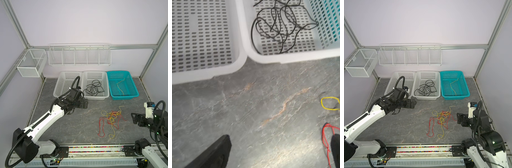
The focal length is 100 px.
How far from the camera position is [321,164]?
0.249 metres

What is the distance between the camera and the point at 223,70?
191 mm

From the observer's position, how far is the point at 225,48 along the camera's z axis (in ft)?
0.996

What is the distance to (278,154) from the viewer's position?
10.19 inches

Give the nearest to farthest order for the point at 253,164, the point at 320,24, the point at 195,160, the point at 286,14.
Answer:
the point at 195,160
the point at 253,164
the point at 320,24
the point at 286,14

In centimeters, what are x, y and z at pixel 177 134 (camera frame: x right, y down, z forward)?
(-17.0, 10.6, 27.8)

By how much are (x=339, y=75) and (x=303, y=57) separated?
20.7cm

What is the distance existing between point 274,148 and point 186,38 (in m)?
0.348

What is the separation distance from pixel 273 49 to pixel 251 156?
26.9 cm

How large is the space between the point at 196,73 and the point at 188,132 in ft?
0.517

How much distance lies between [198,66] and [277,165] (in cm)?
30.4

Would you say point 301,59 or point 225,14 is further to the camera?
point 225,14

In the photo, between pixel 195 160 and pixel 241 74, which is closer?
pixel 195 160

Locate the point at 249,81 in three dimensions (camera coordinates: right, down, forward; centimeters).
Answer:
(-1.5, -0.7, 29.4)

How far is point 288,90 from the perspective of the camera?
28.7cm

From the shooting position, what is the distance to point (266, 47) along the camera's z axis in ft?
0.977

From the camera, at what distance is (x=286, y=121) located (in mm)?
272

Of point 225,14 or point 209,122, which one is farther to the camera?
point 225,14

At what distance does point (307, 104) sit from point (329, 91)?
0.086 meters

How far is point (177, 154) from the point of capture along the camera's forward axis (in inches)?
10.67

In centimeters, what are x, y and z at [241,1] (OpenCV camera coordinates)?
(-2.7, -14.8, 20.8)

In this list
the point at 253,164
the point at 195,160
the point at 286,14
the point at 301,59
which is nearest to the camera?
the point at 195,160

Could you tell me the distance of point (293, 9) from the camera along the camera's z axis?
319mm
